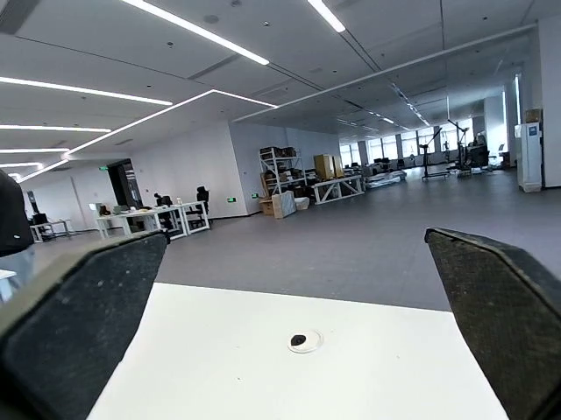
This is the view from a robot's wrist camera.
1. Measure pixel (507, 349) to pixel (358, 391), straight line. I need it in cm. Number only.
31.7
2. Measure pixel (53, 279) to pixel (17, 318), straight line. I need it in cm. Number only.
1.0
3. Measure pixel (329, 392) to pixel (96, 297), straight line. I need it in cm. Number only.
34.3
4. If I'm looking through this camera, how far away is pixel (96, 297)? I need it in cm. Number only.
6.6
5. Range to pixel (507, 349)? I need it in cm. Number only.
6.5
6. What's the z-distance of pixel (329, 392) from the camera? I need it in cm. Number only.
33.3
